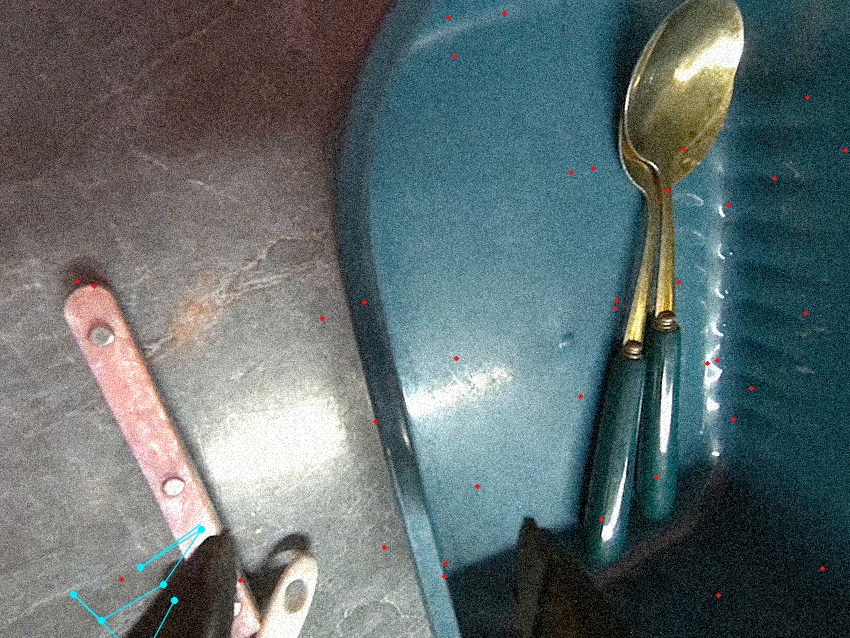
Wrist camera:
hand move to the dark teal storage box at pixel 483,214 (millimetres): right by 33, up by 30 and forward by 89
